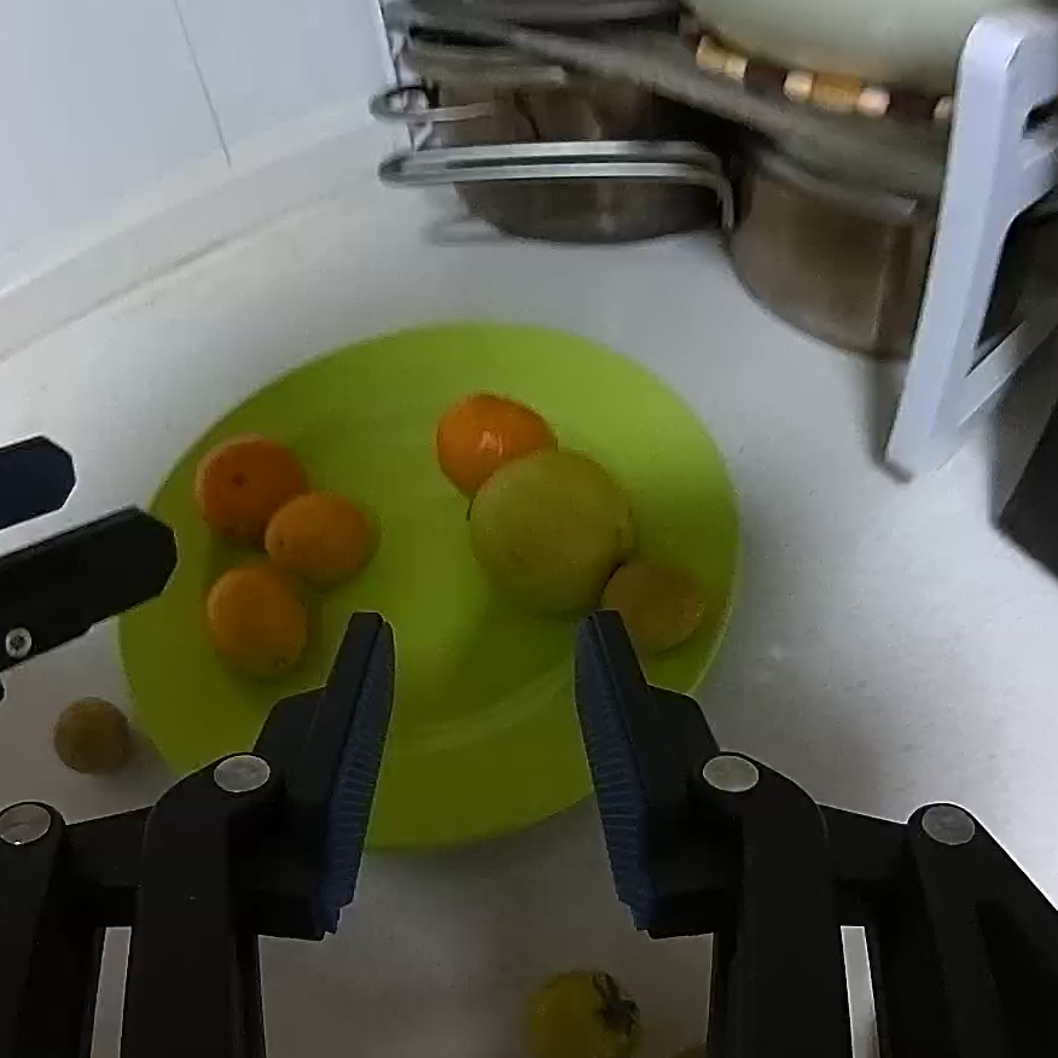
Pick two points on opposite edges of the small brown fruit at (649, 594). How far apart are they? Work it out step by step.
Real span ≈ 2.9 cm
Endpoints: (624, 564), (688, 640)
Span in the image = sqrt((688 - 624)^2 + (640 - 564)^2) = 99 px
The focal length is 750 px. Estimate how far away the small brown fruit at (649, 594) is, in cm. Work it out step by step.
Depth = focal length * real span / span in the image = 750 * 2.9 / 99 = 22.0 cm
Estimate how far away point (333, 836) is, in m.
0.073
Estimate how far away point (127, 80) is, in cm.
39.4
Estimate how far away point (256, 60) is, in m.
0.430
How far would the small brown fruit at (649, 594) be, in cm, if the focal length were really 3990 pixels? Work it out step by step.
Depth = focal length * real span / span in the image = 3990 * 2.9 / 99 = 116.9 cm
